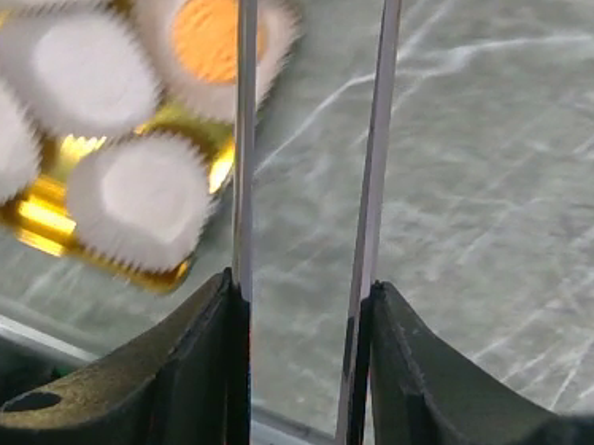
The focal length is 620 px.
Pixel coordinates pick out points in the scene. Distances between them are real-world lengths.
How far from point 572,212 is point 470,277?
7.9 centimetres

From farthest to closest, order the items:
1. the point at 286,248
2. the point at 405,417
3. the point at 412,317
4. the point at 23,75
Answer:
the point at 286,248 > the point at 23,75 > the point at 412,317 > the point at 405,417

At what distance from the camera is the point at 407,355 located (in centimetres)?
9.6

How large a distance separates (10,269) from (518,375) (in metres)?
0.34

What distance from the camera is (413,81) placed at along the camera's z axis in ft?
1.20

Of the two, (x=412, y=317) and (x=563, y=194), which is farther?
(x=563, y=194)

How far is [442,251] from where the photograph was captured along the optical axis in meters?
0.40

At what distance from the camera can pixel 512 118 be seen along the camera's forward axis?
37.6 centimetres

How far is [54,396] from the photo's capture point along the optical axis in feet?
0.26

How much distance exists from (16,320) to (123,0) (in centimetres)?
20.7

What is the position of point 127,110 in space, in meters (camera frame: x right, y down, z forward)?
(-0.092, -0.061, 0.345)

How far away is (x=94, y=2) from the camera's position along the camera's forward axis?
31.6cm

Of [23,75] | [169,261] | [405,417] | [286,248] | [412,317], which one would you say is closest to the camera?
[405,417]

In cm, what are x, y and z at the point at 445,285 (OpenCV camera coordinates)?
(9.8, 4.1, 40.6)

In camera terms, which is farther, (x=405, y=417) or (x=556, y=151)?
(x=556, y=151)

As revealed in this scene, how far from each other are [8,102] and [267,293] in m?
0.18

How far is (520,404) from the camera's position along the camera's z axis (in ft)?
0.25

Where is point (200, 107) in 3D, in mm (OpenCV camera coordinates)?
(-53, -65, 351)

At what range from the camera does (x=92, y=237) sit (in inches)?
14.01

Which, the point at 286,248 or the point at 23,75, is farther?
the point at 286,248

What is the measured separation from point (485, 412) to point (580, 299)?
38.6 cm

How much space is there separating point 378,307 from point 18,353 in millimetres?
334

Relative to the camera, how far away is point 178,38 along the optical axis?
13.15 inches
